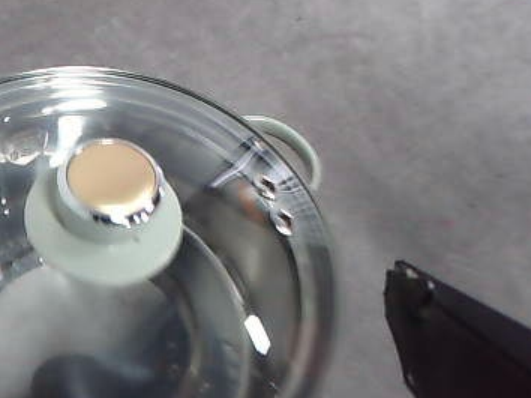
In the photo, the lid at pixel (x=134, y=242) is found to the left of the gripper.
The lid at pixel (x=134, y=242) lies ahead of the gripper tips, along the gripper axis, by 152 mm.
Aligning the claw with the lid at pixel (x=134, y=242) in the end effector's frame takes 19 mm left and 72 mm down.
